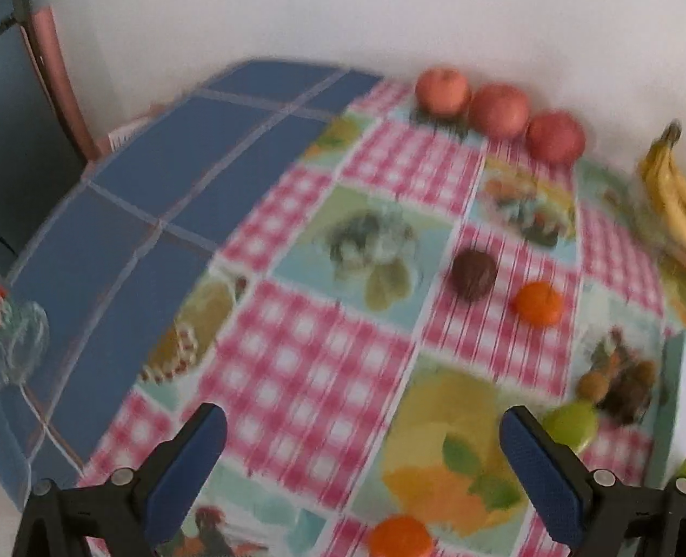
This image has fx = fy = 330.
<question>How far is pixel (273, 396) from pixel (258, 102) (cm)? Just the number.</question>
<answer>38.0</answer>
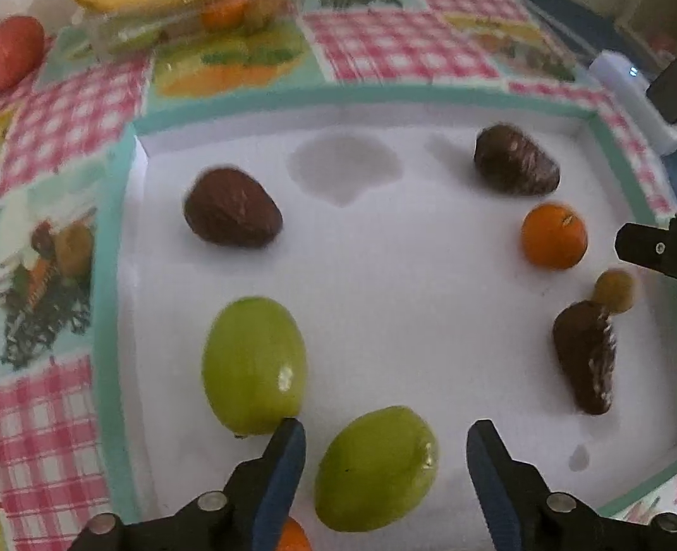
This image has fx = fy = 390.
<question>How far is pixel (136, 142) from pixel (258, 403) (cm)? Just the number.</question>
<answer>15.0</answer>
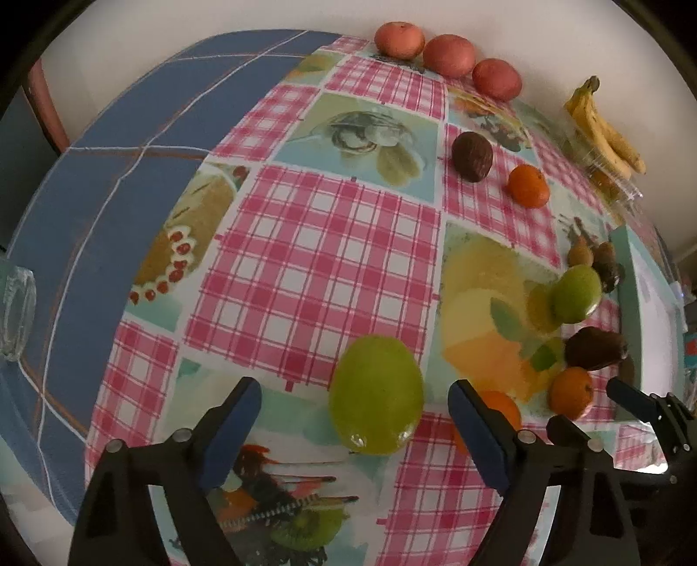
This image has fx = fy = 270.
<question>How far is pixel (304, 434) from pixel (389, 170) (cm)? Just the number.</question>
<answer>17.0</answer>
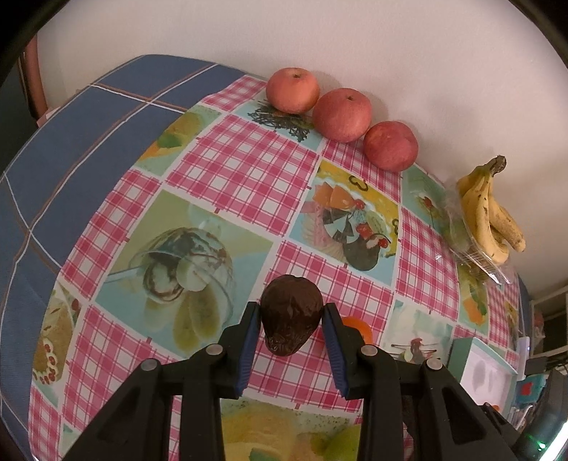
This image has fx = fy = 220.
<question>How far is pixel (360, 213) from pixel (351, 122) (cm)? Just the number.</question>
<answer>11.5</answer>
